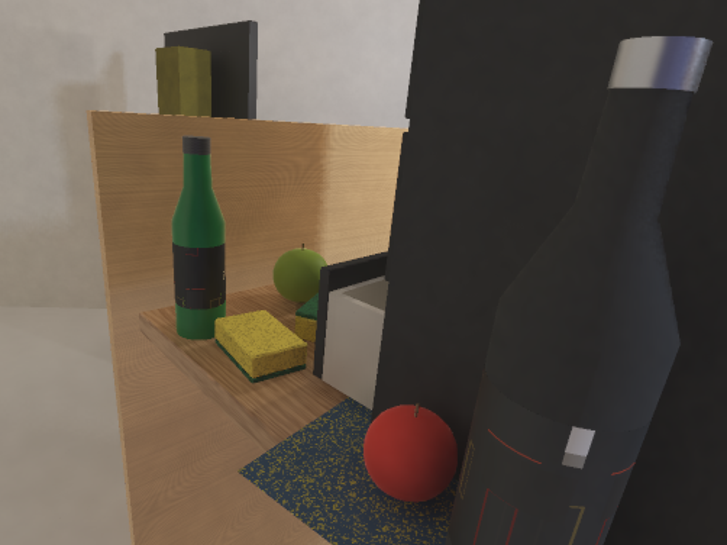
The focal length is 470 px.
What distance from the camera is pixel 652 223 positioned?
0.198 meters

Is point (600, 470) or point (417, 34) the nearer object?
point (600, 470)

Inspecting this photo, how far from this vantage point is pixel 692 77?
18.2cm

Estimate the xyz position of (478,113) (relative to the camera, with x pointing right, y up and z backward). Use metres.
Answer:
(0.073, 0.102, -0.310)

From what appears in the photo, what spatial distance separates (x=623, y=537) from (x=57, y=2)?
2.827 m

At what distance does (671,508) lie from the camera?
0.277m

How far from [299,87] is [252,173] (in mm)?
1879

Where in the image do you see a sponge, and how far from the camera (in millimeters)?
(261, 345), 482 millimeters

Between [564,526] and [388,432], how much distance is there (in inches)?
5.26

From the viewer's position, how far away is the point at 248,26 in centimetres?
149.1

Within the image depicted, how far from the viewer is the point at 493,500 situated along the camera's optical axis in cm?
23.3

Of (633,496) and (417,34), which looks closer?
(633,496)

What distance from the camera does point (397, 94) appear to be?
255.5 centimetres

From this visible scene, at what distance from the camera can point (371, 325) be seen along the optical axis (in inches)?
16.52

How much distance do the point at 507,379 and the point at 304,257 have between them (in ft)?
1.530

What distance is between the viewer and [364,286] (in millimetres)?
475

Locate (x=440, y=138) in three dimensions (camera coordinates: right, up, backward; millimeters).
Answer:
(52, 92, -330)

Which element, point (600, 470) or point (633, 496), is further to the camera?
point (633, 496)

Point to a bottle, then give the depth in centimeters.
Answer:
(199, 247), 50.8 centimeters
